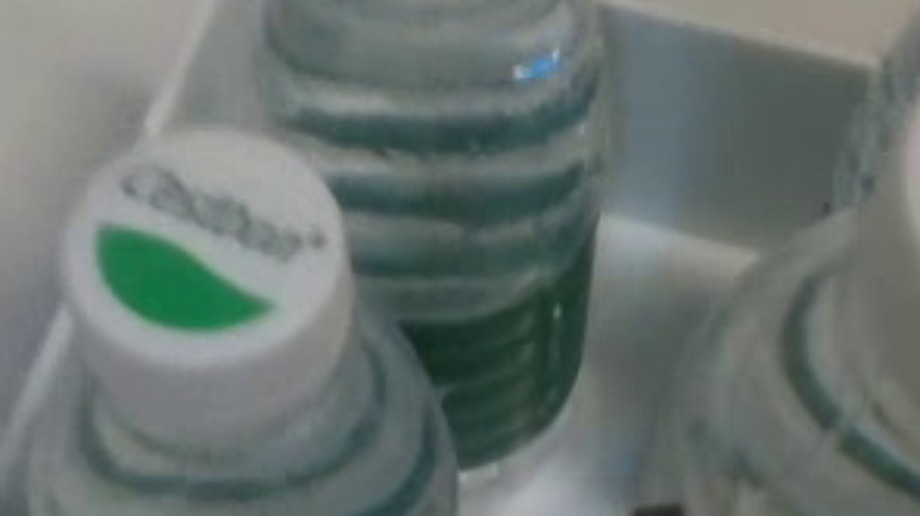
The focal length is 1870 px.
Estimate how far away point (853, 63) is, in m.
0.374
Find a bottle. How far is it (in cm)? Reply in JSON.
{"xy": [243, 480], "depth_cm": 22.7}
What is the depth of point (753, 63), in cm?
38.1
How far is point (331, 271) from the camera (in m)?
0.211
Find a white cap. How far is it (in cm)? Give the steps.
Position in the image: (206, 284)
Edges: (177, 131), (239, 439)
Size in the image = √((239 - 177)² + (439 - 131)²) = 314 px
Real size ≈ 3.6 cm
Depth = focal length · real size / size in the image = 1870 · 3.6 / 314 = 21.4 cm
